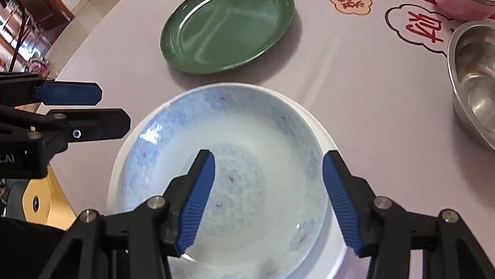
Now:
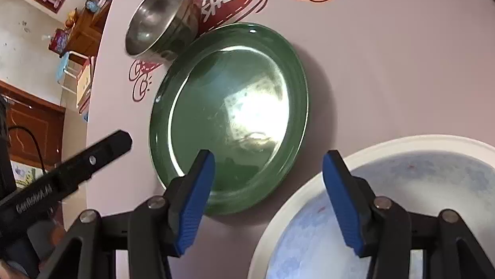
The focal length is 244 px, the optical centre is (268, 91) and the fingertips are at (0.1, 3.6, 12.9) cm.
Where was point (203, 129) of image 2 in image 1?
[210, 23]
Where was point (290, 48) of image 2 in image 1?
[290, 16]
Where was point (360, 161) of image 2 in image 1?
[267, 91]
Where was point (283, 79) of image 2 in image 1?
[271, 28]
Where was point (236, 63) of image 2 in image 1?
[260, 4]
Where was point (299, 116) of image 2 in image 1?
[255, 48]
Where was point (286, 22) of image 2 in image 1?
[309, 6]
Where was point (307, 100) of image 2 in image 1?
[268, 47]
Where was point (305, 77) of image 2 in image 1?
[280, 37]
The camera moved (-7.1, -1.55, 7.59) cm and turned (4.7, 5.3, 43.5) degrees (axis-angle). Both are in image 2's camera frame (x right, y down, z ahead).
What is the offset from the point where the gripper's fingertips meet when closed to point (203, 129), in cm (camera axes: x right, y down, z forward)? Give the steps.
In image 1: (210, 23)
Lens distortion: too large to triangulate
Estimated depth ≈ 22.3 cm
Right of the camera ≈ -6.1 cm
Down from the camera ≈ 3.6 cm
Offset = (right, down, depth) − fingertips = (-6.1, 3.6, 22.3) − (0.1, 3.6, 12.9) = (-6.2, 0.0, 9.4) cm
Between the fingers? no
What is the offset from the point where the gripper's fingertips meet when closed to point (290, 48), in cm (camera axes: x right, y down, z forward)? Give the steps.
In image 1: (290, 16)
Lens distortion: small
With the camera's turn undone = (290, 16) rotated by (-4.7, -5.3, -43.5) degrees = (220, 49)
Parallax in x = 220 − 290 = -70 px
Pixels from centre = 220 − 268 = -48 px
Depth = (focal length × move right − pixels from centre × move ahead) ÷ parallax = (244 × (-7.1) − (-48) × 7.59) ÷ (-70) = (-1732.4 − (-364.32)) ÷ (-70) = -1368.08 ÷ (-70) = 19.5 cm
Right of the camera = (x − centre x) × depth ÷ focal length = (290 − 268) × 19.5 ÷ 244 = 1.8 cm
Down from the camera = (y − centre y) × depth ÷ focal length = (48 − 91) × 19.5 ÷ 244 = -3.4 cm
Offset = (right, down, depth) − fingertips = (1.8, -3.4, 19.5) − (0.1, 3.6, 12.9) = (1.7, -7.0, 6.6) cm
Between the fingers? no
